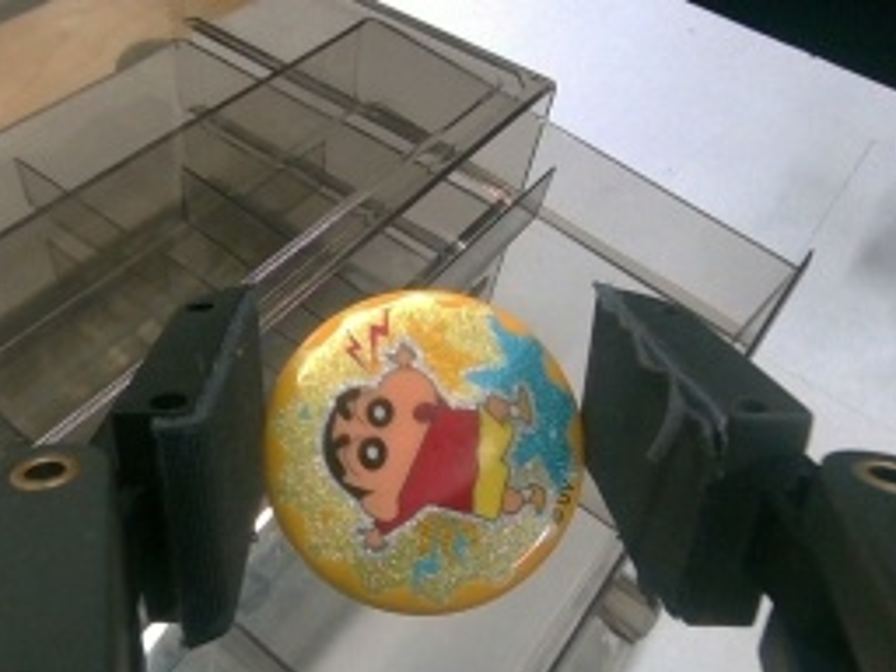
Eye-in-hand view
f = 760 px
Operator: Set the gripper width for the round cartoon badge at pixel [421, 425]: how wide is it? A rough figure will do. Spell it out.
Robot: Four centimetres.
